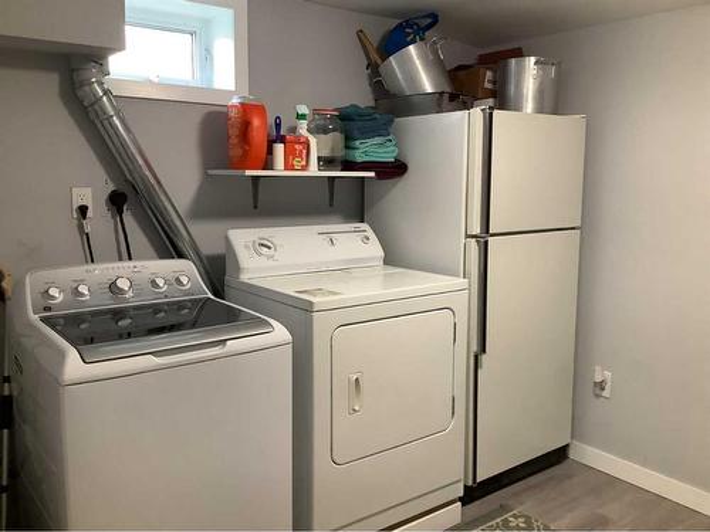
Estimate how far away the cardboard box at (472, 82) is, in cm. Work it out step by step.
Edges: (449, 77), (496, 77)
True span ~ 21.8 cm
Apparent span = 496 - 449 = 47 px
Focal length ~ 610 px
Depth = focal length * true span / apparent span = 610 * 21.8 / 47 = 282.9 cm
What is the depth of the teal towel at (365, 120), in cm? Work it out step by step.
Edges: (340, 124), (393, 119)
True span ~ 22.3 cm
Apparent span = sqrt((393 - 340)**2 + (124 - 119)**2) = 53 px
Depth = focal length * true span / apparent span = 610 * 22.3 / 53 = 256.7 cm
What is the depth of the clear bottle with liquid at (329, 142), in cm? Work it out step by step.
Edges: (319, 108), (333, 168)
True span ~ 25.7 cm
Apparent span = sqrt((333 - 319)**2 + (168 - 108)**2) = 62 px
Depth = focal length * true span / apparent span = 610 * 25.7 / 62 = 252.9 cm
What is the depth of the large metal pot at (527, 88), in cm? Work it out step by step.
Edges: (496, 84), (557, 84)
True span ~ 27.3 cm
Apparent span = 557 - 496 = 61 px
Depth = focal length * true span / apparent span = 610 * 27.3 / 61 = 273.0 cm
